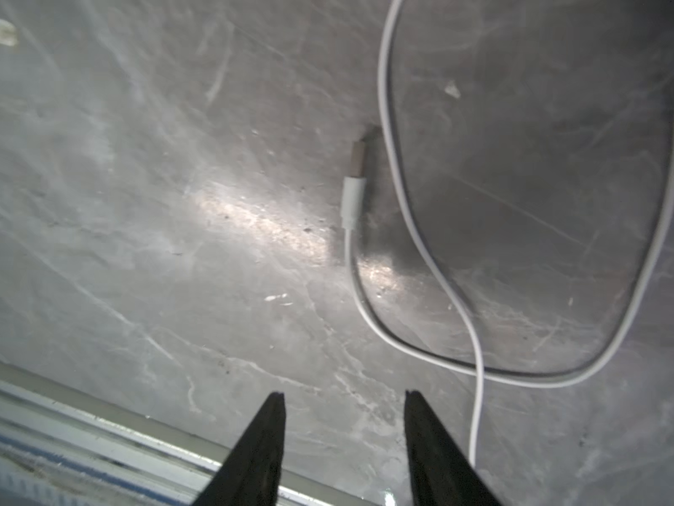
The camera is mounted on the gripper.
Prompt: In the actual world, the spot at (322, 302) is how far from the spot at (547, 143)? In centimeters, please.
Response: Looks like 11.2 centimeters.

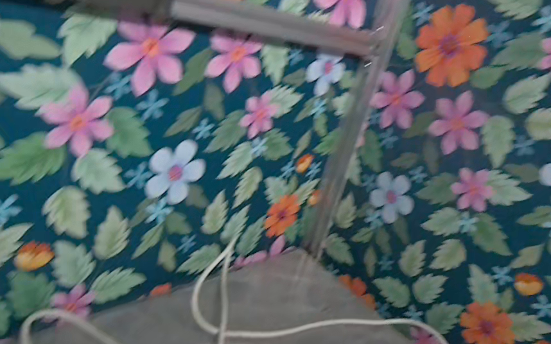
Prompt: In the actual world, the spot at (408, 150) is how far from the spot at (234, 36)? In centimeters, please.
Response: Looks like 36.3 centimeters.

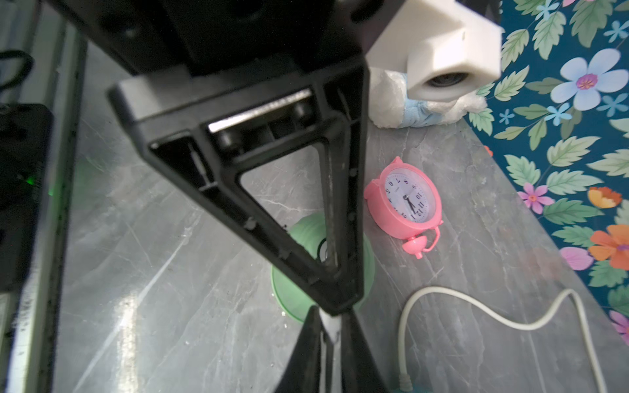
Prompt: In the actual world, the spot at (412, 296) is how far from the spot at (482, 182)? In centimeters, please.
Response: Looks like 30.2 centimeters.

